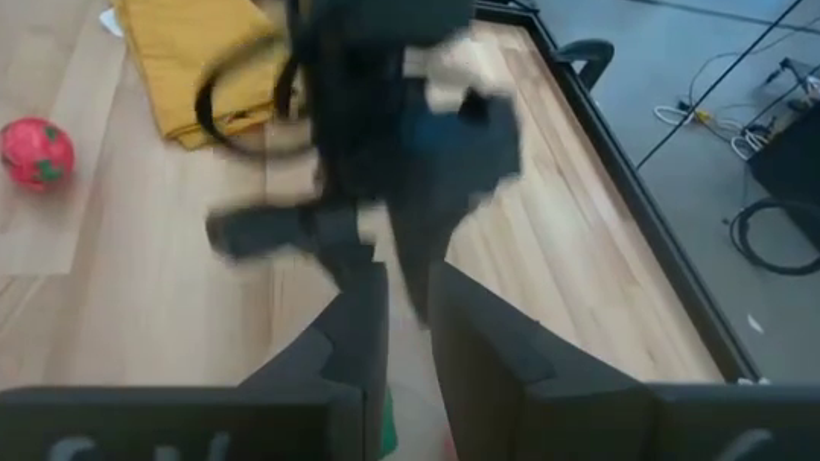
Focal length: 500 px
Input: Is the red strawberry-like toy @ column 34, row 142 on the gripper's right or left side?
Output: left
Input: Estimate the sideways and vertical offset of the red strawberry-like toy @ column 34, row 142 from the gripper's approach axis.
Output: left 25.1 centimeters and down 3.4 centimeters
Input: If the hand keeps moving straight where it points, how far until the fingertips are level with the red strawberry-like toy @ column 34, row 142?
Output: approximately 24.7 centimeters
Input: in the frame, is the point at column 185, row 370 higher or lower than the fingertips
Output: lower
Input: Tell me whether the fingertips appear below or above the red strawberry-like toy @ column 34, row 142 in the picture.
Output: below
